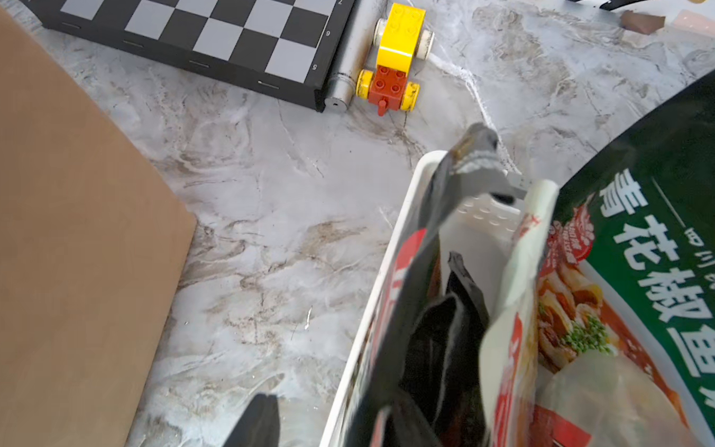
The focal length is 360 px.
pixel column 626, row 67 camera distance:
397 millimeters
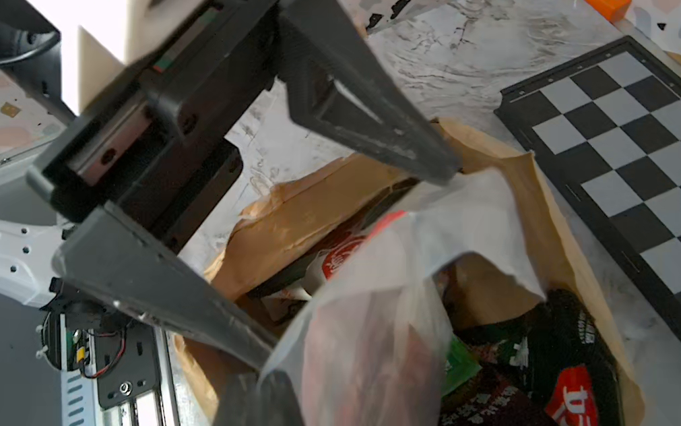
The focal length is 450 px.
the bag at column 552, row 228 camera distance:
279 millimeters
